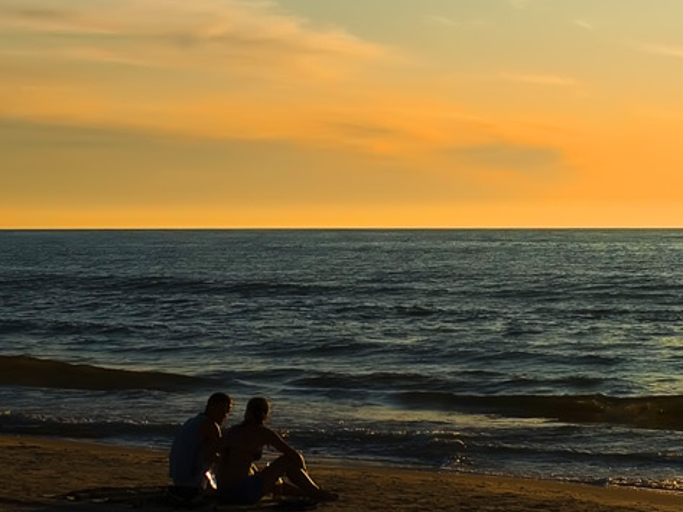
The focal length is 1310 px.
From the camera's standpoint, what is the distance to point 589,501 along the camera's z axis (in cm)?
1178

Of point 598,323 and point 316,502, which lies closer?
point 316,502

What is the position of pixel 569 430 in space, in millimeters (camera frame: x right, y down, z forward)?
(3140, 2405, 17756)

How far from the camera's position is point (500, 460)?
598 inches

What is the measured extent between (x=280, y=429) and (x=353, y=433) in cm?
121

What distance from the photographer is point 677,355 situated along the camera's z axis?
94.6ft

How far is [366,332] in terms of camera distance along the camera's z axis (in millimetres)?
35535

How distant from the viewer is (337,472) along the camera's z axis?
533 inches

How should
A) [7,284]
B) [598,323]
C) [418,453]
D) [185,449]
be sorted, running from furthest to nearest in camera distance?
[7,284]
[598,323]
[418,453]
[185,449]

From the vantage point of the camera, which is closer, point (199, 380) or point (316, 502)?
point (316, 502)

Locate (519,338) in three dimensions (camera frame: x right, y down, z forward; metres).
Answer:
(4.56, 2.11, 33.28)

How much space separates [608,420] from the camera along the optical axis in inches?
756

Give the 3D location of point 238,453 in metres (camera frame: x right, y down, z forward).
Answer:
(-0.87, 1.71, 11.38)

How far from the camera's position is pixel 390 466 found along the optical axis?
14.7 meters

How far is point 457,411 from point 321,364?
314 inches

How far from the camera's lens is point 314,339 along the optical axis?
111 feet

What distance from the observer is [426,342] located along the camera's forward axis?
32.4m

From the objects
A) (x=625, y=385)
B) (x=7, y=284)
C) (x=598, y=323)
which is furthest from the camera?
(x=7, y=284)

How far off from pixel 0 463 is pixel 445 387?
10565mm

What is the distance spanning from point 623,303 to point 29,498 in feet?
123

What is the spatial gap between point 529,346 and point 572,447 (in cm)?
1486

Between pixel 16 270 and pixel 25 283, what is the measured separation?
54.9 ft
